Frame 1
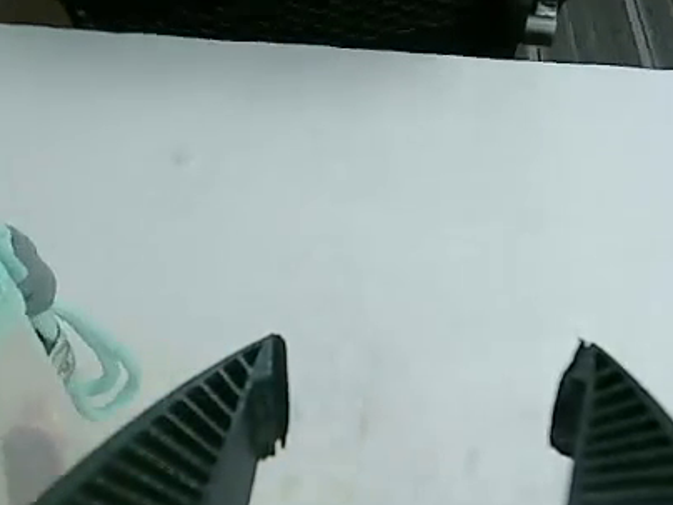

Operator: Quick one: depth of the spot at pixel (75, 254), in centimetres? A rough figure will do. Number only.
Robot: 42
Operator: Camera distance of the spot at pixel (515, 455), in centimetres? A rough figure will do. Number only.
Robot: 37
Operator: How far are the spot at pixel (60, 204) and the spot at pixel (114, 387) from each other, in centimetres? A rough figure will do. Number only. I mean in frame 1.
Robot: 12
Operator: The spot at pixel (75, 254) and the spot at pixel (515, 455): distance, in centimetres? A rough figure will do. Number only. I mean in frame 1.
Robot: 26
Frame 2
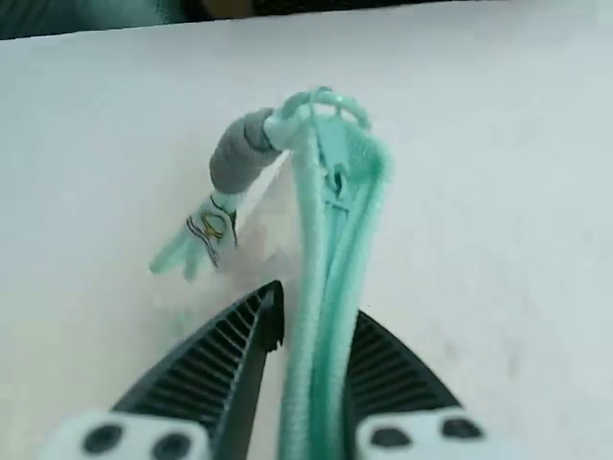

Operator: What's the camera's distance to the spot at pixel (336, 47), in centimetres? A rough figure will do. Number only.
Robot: 31
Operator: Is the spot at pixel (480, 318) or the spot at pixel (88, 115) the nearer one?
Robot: spot at pixel (480, 318)
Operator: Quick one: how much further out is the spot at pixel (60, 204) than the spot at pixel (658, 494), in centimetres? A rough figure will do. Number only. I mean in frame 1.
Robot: 34
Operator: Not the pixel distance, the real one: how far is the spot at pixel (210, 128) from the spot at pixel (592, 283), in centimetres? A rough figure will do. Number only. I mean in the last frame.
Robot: 26
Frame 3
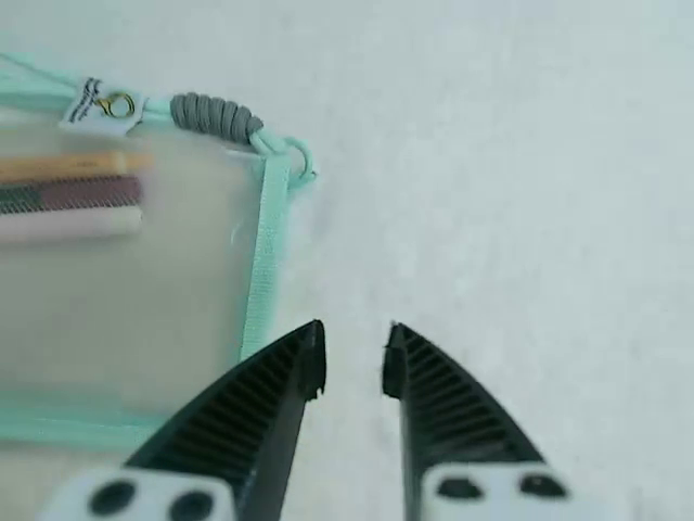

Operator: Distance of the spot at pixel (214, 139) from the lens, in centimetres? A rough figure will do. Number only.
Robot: 23
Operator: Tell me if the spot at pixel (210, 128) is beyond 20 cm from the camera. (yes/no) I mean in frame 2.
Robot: Yes.
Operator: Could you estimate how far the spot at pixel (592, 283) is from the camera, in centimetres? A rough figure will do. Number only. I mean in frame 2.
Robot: 25
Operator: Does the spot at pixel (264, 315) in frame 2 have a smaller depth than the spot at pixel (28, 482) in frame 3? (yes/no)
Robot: Yes.
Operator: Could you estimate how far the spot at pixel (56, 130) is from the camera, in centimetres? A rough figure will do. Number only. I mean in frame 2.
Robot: 33
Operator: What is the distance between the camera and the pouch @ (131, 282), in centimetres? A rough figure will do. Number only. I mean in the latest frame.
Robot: 22
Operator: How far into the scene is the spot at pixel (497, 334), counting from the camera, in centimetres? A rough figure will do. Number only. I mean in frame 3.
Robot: 23
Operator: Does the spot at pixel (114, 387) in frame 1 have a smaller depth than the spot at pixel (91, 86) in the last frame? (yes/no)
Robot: No.
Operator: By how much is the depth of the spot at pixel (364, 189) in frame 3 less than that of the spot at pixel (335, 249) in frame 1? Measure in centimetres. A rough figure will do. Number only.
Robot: 19
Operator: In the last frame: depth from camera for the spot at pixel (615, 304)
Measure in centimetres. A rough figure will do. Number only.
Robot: 24
